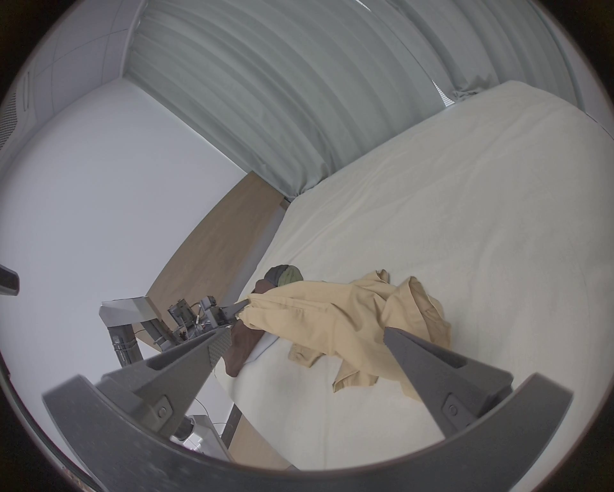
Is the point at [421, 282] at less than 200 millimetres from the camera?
No.
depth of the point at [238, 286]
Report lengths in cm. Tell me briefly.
The depth of the point at [238, 286] is 103.3 centimetres.
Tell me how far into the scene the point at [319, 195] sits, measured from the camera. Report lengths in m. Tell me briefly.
The camera is separated from the point at [319, 195] by 1.093 metres.
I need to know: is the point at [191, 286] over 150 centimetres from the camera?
No.
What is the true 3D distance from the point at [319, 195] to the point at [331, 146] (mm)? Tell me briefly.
Measured in 3D, the distance from the point at [319, 195] to the point at [331, 146] is 383 millimetres.
